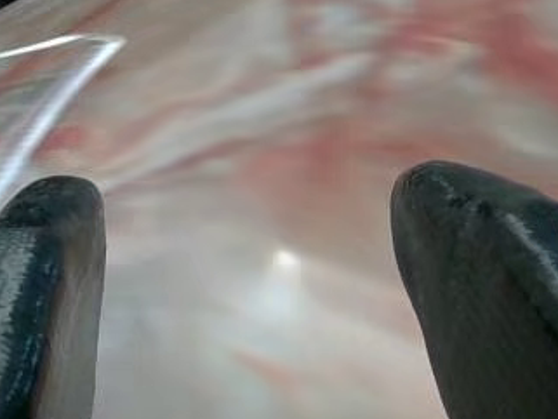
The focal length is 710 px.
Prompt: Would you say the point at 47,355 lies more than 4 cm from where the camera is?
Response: Yes

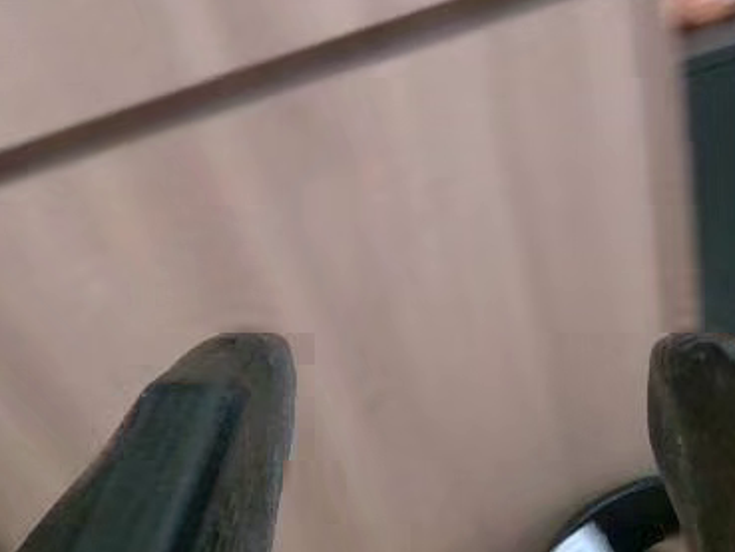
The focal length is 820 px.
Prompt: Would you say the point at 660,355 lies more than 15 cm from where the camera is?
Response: No

